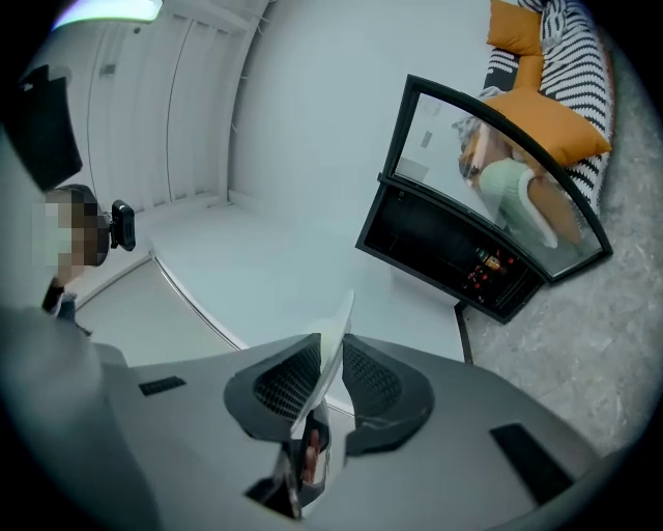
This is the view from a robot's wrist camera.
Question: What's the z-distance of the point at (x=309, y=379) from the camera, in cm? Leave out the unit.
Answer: 9.5

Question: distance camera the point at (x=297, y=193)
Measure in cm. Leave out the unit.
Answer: 103.8

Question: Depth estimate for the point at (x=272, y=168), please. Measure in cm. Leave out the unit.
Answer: 100.4

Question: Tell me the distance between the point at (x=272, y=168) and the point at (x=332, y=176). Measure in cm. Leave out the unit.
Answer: 46.3

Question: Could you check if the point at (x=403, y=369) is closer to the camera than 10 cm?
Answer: Yep

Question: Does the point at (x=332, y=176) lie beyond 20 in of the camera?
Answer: Yep

